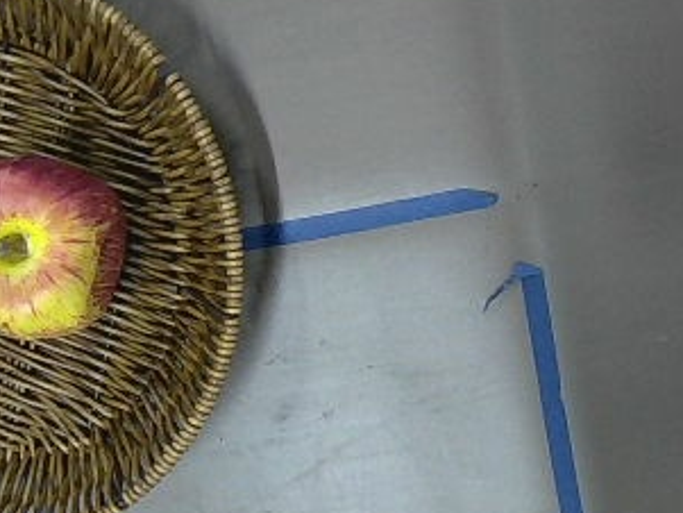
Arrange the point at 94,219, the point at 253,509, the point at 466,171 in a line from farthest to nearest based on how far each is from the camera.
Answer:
the point at 253,509 > the point at 466,171 > the point at 94,219

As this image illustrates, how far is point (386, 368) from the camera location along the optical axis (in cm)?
46.2

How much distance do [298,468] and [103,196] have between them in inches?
5.75

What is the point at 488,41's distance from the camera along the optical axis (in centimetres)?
43.5

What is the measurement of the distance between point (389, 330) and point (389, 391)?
0.027 metres

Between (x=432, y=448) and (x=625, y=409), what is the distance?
87mm

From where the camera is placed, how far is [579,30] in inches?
16.88

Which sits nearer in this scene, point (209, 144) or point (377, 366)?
point (209, 144)

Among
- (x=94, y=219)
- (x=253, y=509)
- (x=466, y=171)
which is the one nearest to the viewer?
(x=94, y=219)

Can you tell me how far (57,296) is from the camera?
409 millimetres

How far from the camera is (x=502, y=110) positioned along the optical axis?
438 millimetres

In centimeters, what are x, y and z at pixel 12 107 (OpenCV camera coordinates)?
(-13.4, -6.1, 46.5)

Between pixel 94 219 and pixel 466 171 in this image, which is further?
pixel 466 171

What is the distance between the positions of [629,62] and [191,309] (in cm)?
20.8

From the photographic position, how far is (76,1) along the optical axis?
1.389ft

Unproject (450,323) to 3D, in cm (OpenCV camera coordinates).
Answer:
(4.7, 2.9, 45.5)

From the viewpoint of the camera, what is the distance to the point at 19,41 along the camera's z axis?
1.507 ft

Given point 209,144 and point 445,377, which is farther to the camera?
point 445,377

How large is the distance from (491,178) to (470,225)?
2.2 cm

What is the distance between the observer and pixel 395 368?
0.461 m

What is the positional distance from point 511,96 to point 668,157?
7.0 centimetres

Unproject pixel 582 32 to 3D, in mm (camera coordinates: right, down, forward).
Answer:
(98, -91, 429)

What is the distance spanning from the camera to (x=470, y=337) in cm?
45.4
